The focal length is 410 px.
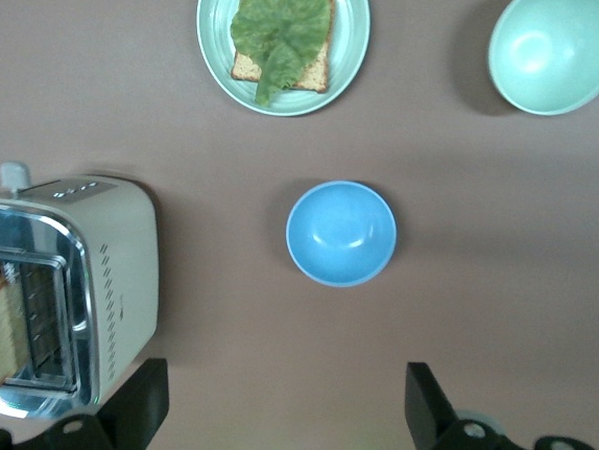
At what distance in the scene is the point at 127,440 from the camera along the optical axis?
12.0 cm

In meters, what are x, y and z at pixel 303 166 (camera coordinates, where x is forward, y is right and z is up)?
(0.534, 0.005, 0.077)

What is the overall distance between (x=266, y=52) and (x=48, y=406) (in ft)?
1.554

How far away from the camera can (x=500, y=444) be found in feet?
0.323

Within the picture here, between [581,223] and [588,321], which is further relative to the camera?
[588,321]

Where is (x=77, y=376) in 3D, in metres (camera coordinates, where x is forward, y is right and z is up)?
(0.449, -0.245, -0.167)

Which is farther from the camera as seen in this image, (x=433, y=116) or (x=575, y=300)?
(x=575, y=300)

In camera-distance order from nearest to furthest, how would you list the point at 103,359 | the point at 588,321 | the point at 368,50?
the point at 103,359
the point at 368,50
the point at 588,321

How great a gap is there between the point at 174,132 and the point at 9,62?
0.225 m

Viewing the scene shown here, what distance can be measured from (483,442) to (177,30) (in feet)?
1.754

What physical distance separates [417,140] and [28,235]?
1.454ft

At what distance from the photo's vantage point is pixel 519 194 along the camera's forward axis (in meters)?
0.516

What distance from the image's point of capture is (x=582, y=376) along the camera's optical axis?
0.577 metres

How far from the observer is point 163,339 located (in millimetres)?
624

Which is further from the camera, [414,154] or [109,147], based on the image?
[109,147]

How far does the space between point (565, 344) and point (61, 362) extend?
665mm

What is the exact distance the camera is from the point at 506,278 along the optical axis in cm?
54.8

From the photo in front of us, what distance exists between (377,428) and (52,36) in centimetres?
71.8

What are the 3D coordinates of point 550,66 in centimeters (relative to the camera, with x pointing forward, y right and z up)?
(46.3, 29.4, 18.6)

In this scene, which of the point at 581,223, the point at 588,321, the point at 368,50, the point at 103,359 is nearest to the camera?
the point at 103,359

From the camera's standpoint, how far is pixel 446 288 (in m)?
0.560

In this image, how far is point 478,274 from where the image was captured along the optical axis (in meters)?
0.550

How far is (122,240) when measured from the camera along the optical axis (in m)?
0.468
